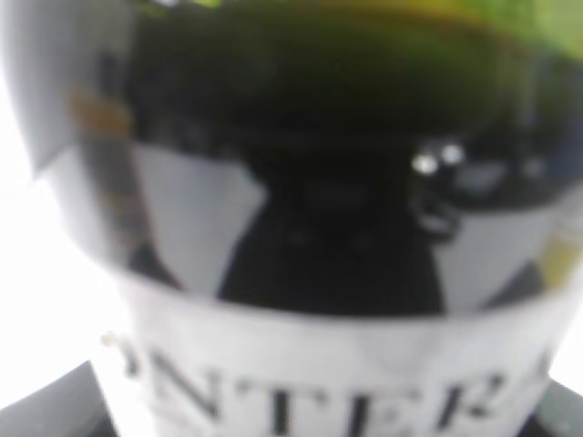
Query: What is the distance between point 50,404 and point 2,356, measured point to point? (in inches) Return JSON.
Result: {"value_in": 5.0}
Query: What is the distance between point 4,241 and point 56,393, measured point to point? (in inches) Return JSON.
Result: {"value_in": 7.2}
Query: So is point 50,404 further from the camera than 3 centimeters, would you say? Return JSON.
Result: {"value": true}
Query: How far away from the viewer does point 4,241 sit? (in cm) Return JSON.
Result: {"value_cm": 22.0}
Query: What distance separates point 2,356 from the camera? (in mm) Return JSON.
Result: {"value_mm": 169}
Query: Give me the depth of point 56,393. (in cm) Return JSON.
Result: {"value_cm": 7.1}
